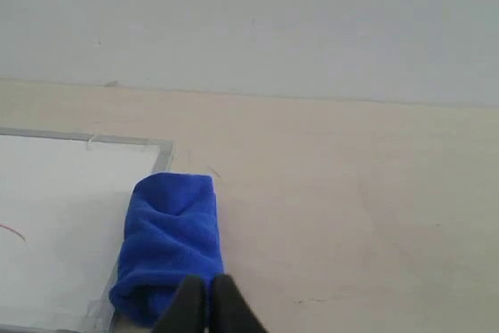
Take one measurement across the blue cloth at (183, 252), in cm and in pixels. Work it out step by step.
True size ~ 8.2 cm
Endpoints: (124, 240), (221, 260)
Size in the image = sqrt((221 - 124)**2 + (260 - 240)**2) = 99 px
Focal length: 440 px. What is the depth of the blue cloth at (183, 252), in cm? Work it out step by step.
Depth = focal length * true size / size in the image = 440 * 8.2 / 99 = 36.4 cm
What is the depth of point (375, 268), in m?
0.380
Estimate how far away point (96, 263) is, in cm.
37.5
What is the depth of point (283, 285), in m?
0.363
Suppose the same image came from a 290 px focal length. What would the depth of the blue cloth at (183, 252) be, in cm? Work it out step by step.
Depth = focal length * true size / size in the image = 290 * 8.2 / 99 = 24.0 cm
